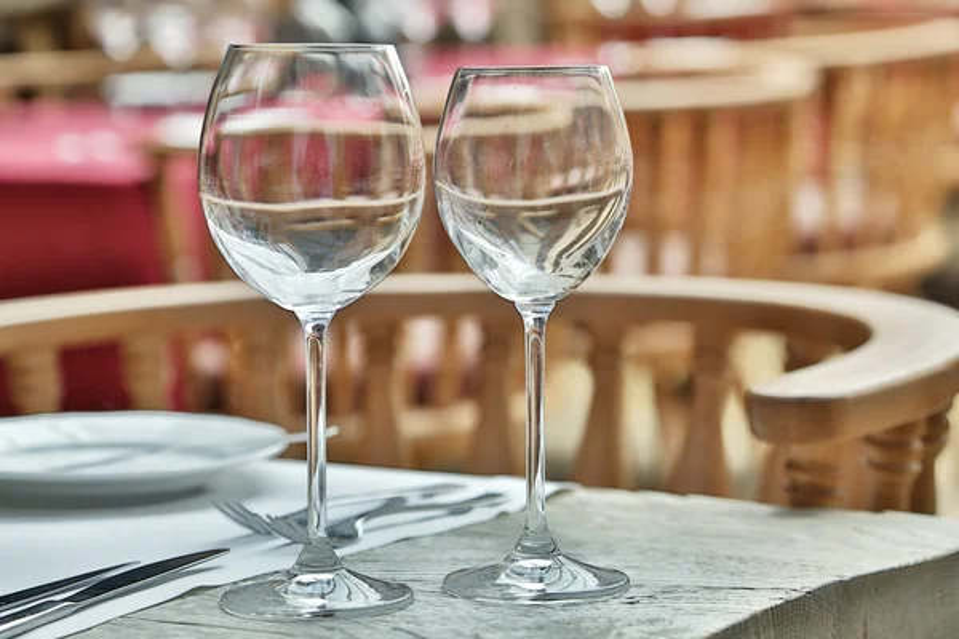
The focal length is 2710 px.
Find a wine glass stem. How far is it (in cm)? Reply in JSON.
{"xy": [317, 451], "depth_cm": 107.0}
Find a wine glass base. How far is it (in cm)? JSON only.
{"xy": [315, 596], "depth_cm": 107.5}
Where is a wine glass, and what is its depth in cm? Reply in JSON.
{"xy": [310, 242], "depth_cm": 103.8}
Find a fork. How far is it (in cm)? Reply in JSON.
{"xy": [358, 521], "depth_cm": 121.5}
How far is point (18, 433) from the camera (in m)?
1.332
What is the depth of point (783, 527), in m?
1.209
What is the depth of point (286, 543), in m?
1.178
